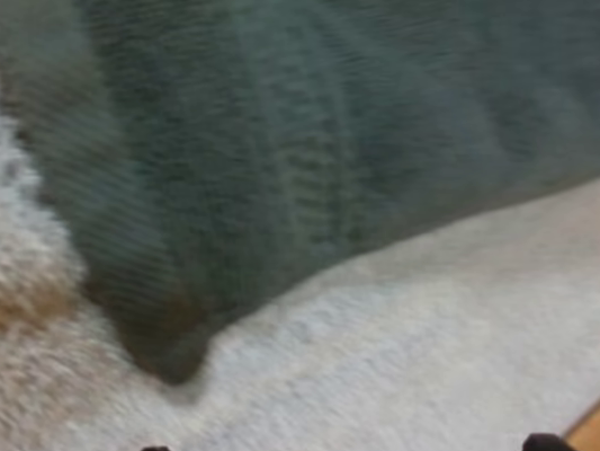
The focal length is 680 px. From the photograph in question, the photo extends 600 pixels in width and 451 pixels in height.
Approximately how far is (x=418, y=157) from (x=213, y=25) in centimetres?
8.4

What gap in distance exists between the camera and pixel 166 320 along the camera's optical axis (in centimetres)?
17.1

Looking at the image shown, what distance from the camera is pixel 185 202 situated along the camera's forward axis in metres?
0.169

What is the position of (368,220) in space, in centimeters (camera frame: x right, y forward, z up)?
(2.1, 21.4, 0.2)

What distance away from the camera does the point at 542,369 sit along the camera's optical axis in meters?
0.310

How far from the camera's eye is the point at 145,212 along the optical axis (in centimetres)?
16.3

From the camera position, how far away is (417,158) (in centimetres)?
22.1

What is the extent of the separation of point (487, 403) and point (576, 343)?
3.06 inches

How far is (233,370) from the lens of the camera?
186 mm

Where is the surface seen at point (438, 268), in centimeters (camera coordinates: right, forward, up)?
(5.0, 24.4, -1.6)

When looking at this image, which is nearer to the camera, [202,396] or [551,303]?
[202,396]

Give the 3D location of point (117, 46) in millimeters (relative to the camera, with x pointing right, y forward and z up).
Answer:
(-40, 153, 39)

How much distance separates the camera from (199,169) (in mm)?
171

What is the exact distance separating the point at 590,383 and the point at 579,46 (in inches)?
6.77

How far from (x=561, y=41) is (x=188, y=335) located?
194 millimetres

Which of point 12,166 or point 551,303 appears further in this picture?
point 551,303

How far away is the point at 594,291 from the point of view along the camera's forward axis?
13.19 inches

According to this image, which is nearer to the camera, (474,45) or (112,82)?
(112,82)

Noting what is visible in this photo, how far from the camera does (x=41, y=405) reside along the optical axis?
15.3cm

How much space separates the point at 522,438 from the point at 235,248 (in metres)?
0.194
